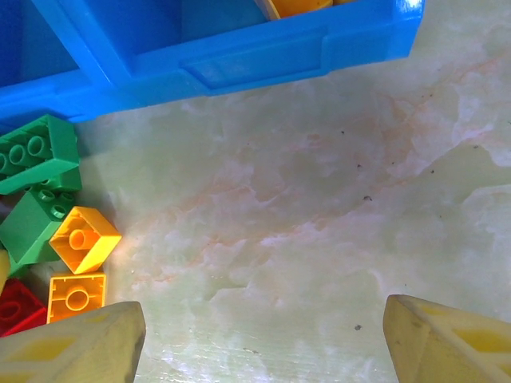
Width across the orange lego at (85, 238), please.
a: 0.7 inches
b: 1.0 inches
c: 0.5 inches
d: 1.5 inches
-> d: 1.5 inches
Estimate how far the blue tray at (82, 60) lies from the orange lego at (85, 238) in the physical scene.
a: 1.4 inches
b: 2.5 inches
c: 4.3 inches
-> c: 4.3 inches
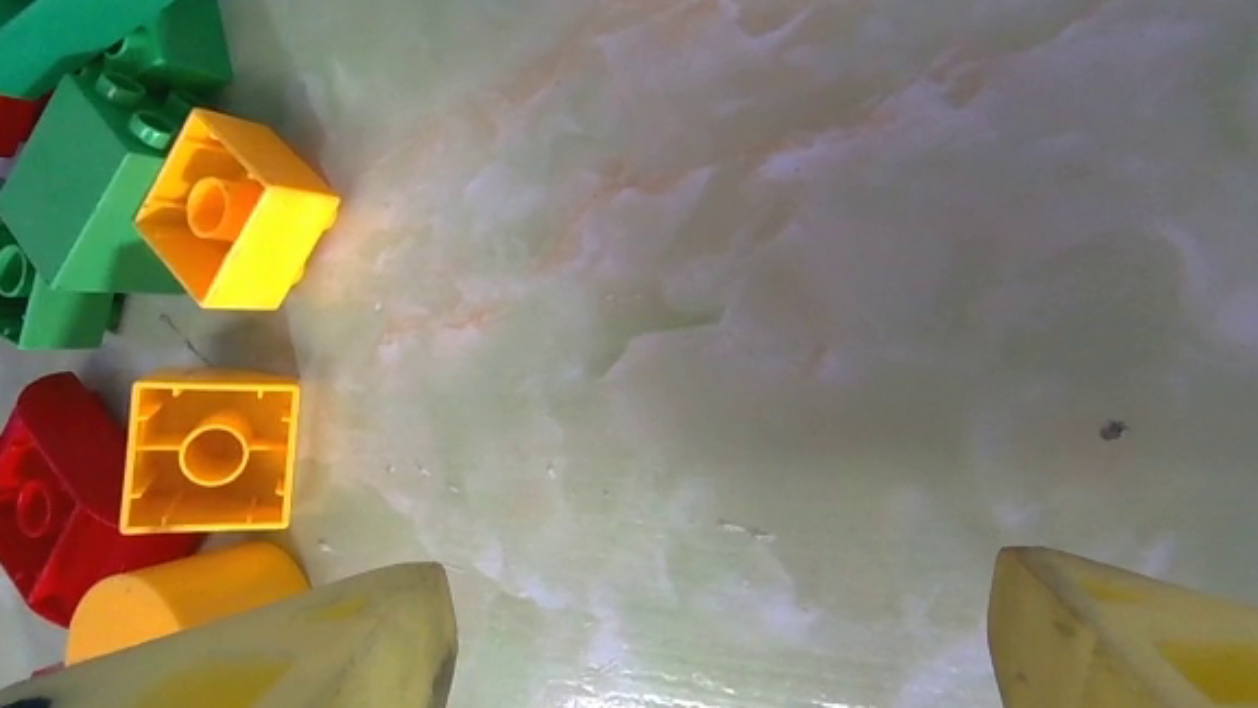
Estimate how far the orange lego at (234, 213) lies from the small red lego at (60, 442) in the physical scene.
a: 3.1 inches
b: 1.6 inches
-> a: 3.1 inches
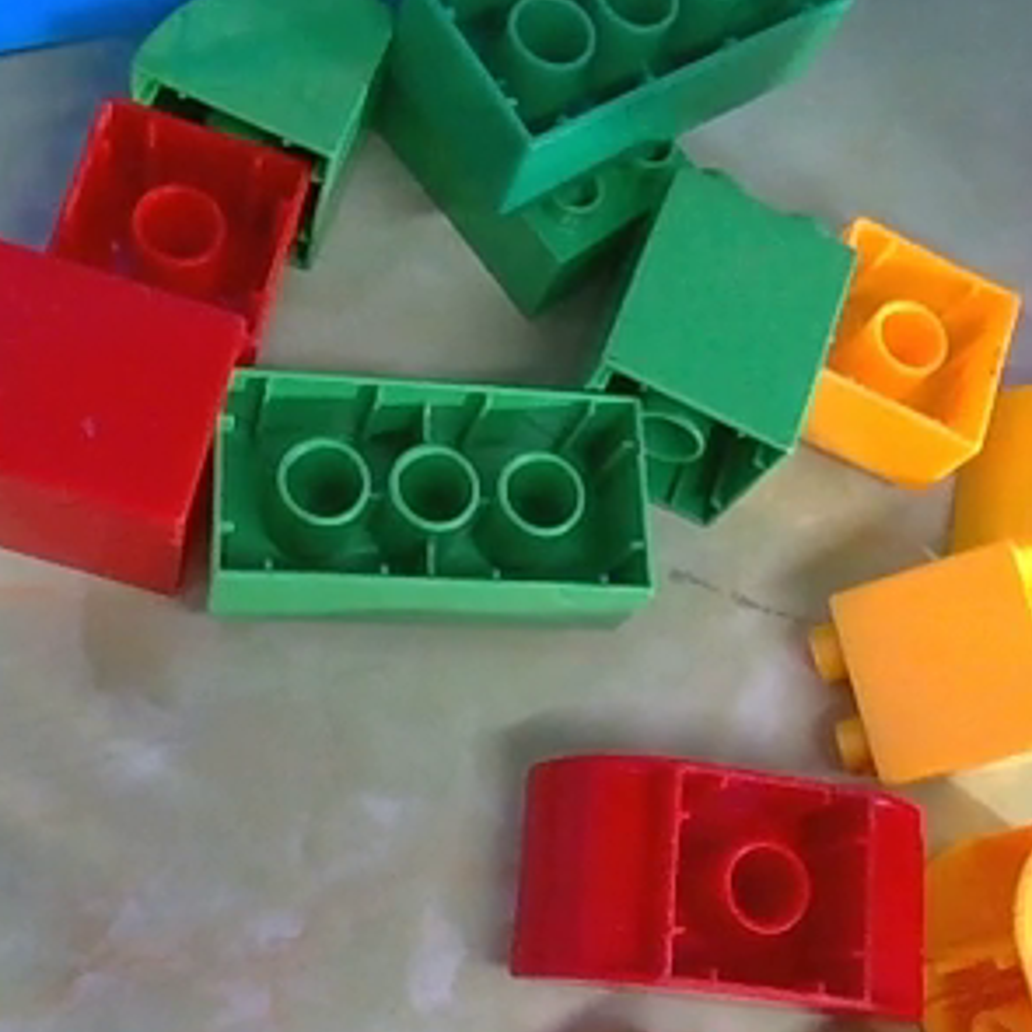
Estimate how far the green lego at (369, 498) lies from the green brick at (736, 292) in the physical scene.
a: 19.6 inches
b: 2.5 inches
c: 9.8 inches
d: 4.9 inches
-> b: 2.5 inches
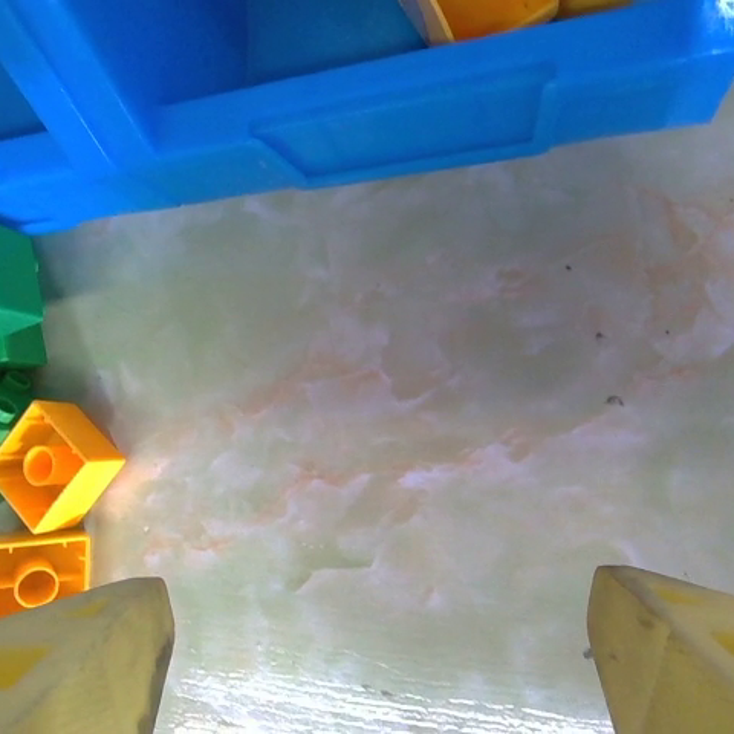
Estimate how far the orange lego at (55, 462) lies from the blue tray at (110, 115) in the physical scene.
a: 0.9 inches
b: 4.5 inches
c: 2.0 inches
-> b: 4.5 inches
